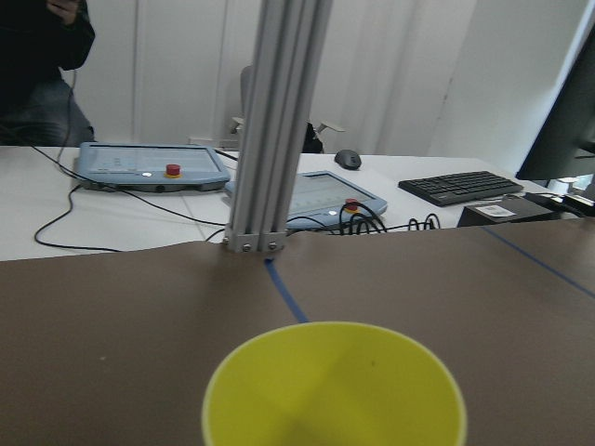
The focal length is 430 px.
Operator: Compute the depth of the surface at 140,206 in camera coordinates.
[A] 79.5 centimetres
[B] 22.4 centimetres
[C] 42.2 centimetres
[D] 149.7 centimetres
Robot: A
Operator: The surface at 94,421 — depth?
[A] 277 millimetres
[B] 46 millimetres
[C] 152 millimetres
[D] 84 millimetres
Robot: A
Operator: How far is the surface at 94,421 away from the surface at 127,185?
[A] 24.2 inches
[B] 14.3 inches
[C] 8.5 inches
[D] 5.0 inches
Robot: A
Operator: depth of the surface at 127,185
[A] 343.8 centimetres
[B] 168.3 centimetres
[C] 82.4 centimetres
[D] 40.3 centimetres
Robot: C
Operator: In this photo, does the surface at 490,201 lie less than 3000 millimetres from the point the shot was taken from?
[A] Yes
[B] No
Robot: A
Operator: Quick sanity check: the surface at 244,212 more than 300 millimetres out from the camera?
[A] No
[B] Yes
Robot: B
